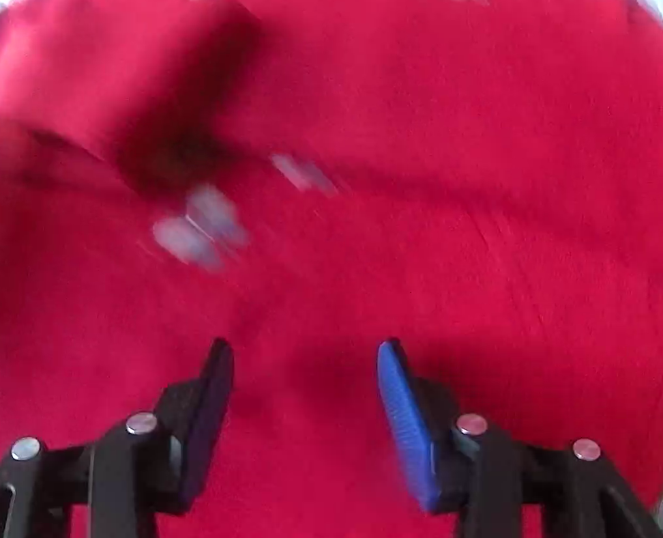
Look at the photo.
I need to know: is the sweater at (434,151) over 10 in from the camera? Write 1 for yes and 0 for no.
0
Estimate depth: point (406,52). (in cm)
That's 15.9 cm.
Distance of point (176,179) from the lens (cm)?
Close to 16.0 cm.
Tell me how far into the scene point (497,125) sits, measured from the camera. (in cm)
Estimated at 14.9 cm.
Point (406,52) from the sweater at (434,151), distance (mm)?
That's roughly 52 mm.
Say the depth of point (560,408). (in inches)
It's roughly 5.0 in from the lens.
